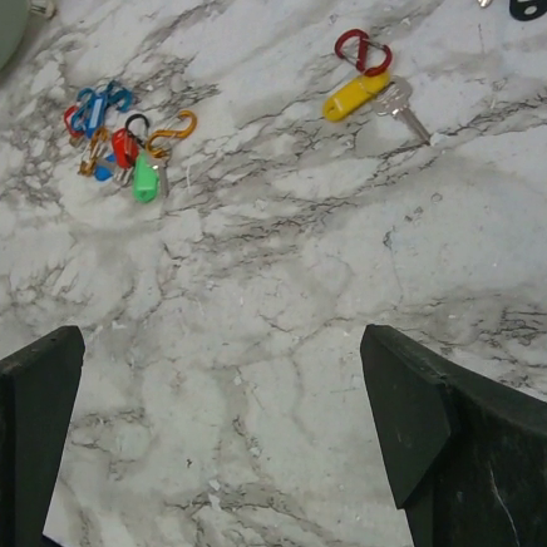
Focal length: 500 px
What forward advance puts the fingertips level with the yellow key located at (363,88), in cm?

approx. 21.6 cm

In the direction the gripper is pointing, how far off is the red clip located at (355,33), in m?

approx. 0.260 m

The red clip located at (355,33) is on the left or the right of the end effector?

right

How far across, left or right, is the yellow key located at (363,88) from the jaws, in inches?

3.5 in right

